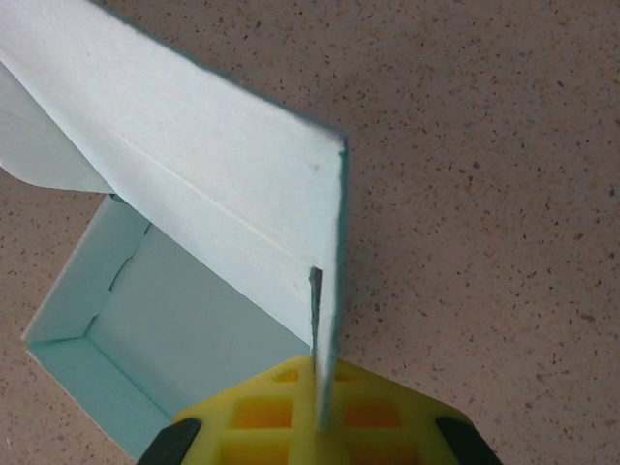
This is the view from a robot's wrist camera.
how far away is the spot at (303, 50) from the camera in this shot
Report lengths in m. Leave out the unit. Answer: 0.249
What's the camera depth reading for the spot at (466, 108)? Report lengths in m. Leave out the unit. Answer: 0.233
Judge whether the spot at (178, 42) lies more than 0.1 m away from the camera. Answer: yes
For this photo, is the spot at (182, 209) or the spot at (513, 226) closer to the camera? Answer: spot at (182, 209)
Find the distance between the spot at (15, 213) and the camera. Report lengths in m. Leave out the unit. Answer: 0.268
